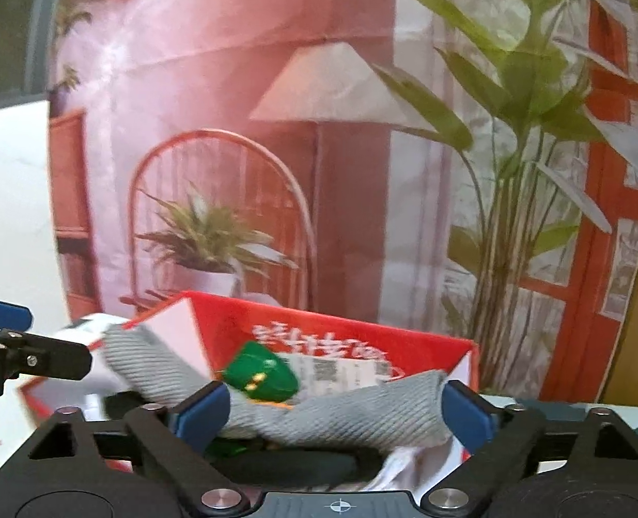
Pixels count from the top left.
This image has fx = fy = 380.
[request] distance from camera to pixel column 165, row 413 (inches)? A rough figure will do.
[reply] 4in.
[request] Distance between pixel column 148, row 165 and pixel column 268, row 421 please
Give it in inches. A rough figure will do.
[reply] 23in.
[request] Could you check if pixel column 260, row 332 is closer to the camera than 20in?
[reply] Yes.
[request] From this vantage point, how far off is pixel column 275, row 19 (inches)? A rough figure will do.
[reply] 20in.
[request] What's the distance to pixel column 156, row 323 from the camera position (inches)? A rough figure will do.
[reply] 14in.
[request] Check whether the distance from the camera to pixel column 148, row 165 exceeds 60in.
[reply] No.
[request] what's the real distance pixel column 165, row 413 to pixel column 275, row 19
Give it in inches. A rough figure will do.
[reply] 23in.
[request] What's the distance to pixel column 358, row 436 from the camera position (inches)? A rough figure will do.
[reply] 8in.
